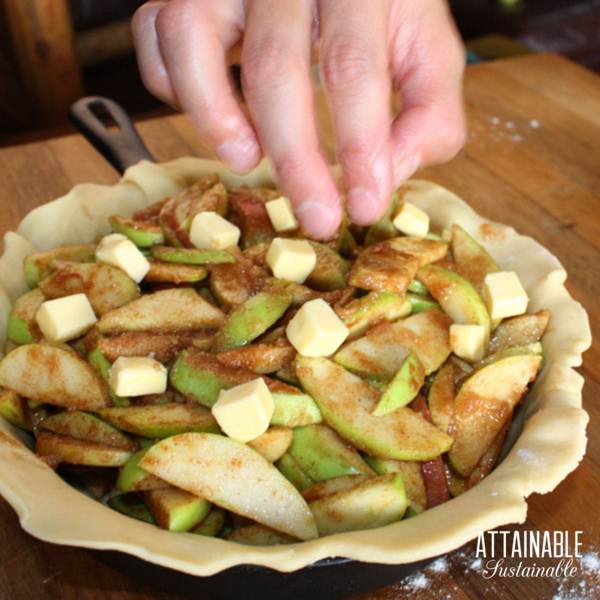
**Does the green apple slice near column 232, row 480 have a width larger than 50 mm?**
No.

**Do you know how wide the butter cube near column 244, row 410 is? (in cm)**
The butter cube near column 244, row 410: about 2.1 cm.

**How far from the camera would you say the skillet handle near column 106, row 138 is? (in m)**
Close to 0.579 m.

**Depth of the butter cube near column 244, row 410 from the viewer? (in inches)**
It's roughly 15.4 in from the lens.

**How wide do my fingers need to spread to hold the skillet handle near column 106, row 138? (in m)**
Around 0.026 m across.

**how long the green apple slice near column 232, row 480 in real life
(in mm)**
I'd put the green apple slice near column 232, row 480 at 66 mm.

